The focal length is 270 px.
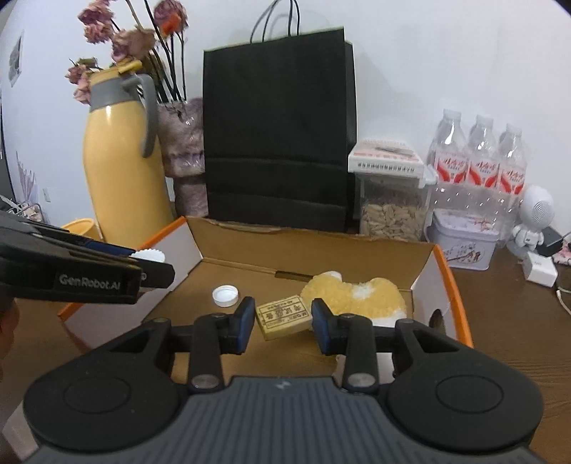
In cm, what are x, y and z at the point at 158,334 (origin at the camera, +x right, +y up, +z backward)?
(-4.2, -3.1, -7.7)

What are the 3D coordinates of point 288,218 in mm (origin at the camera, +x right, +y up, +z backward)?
(5, 35, -432)

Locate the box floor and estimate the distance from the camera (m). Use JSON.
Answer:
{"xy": [250, 286], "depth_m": 0.326}

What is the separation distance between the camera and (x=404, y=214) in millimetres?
356

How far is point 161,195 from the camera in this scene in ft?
1.321

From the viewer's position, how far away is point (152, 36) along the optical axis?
0.306 meters

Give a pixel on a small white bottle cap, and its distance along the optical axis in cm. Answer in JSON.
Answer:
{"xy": [225, 295], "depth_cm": 29.8}

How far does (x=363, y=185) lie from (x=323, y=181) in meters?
0.059

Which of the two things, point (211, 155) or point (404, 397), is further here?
point (211, 155)

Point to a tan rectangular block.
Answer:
(284,317)

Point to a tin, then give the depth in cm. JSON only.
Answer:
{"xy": [464, 246], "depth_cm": 32.2}

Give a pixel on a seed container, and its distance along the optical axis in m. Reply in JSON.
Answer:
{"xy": [391, 200], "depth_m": 0.351}

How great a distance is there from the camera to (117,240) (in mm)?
368

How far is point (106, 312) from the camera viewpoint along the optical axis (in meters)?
0.220

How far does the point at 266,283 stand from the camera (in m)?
0.329

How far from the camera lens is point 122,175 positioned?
33.5 centimetres

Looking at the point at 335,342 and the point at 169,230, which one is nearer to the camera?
the point at 335,342

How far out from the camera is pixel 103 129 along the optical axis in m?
0.304

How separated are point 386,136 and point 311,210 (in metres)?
0.190

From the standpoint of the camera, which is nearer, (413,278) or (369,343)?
(369,343)

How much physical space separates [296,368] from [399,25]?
52.2cm

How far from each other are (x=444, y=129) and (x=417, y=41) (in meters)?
0.162
